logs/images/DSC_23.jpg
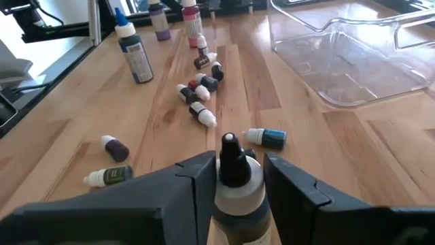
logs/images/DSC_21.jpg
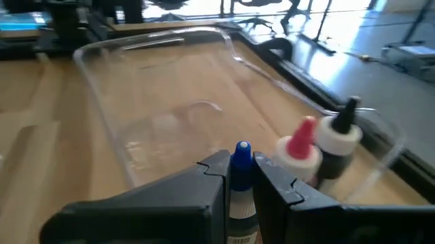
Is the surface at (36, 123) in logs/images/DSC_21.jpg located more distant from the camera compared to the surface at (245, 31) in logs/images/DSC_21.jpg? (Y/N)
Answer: N
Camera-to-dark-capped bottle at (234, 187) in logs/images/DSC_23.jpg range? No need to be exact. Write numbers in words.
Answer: Ten centimetres
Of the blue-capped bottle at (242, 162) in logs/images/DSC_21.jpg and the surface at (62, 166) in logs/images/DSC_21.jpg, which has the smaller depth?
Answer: The blue-capped bottle at (242, 162) in logs/images/DSC_21.jpg
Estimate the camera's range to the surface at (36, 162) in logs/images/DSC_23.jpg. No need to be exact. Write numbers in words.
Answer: Twenty-seven centimetres
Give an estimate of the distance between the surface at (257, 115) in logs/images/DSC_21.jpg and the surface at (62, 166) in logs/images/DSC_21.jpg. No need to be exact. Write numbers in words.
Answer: Twenty-five centimetres
